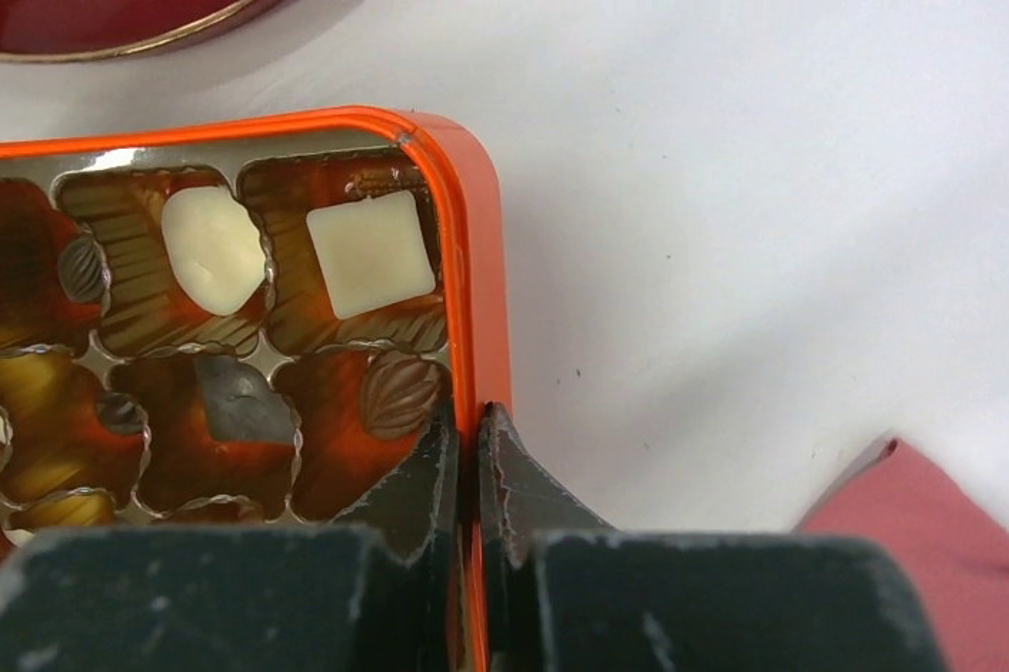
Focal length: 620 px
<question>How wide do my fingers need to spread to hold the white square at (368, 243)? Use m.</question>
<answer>about 0.027 metres</answer>
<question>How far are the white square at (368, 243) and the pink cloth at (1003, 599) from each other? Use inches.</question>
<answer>about 11.2 inches</answer>
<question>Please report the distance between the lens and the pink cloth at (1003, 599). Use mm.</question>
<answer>about 245 millimetres</answer>
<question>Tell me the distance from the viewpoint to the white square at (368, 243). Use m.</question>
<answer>about 0.154 metres</answer>
